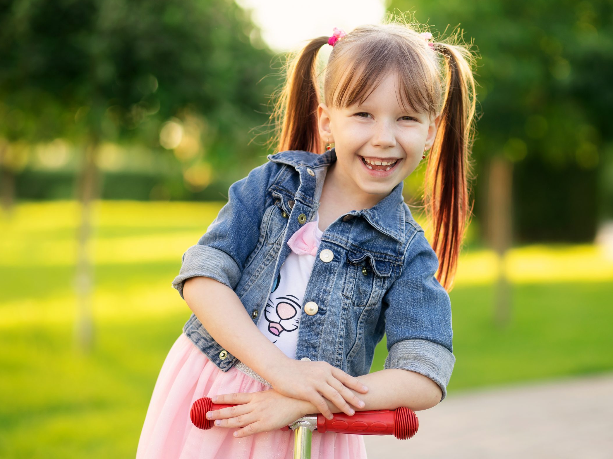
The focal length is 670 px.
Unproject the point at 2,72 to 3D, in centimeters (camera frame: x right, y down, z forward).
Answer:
(-215, -111, 477)

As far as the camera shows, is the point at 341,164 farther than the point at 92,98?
No

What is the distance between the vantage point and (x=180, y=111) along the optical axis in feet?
16.9

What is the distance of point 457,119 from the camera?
173cm

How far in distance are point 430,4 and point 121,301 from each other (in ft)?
18.5

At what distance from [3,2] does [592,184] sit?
583 inches

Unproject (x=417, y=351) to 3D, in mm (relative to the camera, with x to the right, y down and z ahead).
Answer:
(237, 261, 1416)

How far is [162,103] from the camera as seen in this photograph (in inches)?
194

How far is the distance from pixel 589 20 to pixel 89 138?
15.2 feet

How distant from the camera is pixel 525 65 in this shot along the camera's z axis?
561 centimetres

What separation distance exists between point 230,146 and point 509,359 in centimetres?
339

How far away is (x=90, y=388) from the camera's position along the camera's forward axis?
5.23 metres

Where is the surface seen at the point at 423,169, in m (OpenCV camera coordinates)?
(1.01, -0.52, 5.72)

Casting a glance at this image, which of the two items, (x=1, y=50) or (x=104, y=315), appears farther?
(x=104, y=315)

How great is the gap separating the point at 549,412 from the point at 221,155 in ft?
10.1

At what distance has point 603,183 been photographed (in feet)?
56.5

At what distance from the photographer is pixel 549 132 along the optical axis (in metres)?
6.47

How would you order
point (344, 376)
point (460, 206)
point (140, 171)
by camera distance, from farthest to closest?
point (140, 171), point (460, 206), point (344, 376)

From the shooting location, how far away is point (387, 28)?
1565 millimetres

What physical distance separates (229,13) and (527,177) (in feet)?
41.6

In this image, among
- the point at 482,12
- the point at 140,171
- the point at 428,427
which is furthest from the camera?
the point at 140,171

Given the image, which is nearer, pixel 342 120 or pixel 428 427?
pixel 342 120

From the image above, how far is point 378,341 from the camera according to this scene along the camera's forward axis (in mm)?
1690
